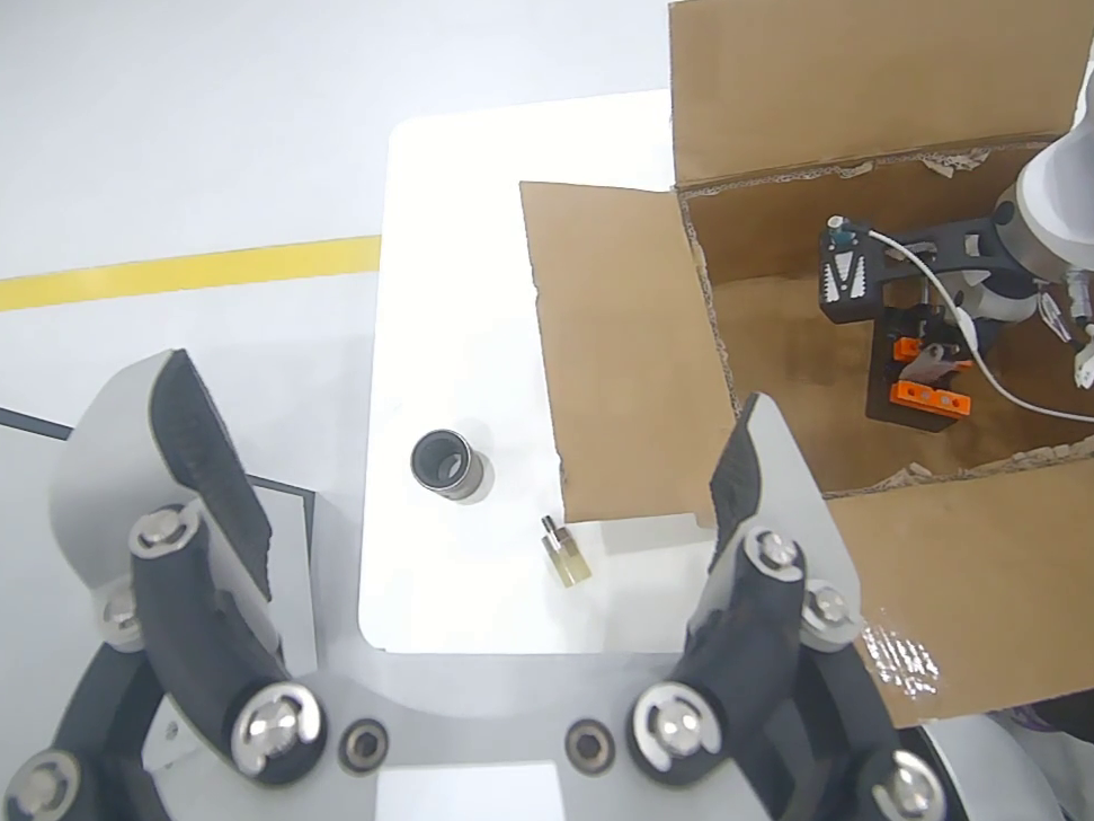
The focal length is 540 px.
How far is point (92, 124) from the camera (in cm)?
158.6
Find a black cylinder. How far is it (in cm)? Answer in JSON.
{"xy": [450, 466], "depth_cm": 44.9}
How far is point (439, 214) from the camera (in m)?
0.606
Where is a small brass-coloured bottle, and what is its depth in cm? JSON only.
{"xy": [566, 558], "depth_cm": 46.5}
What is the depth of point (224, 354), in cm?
127.3
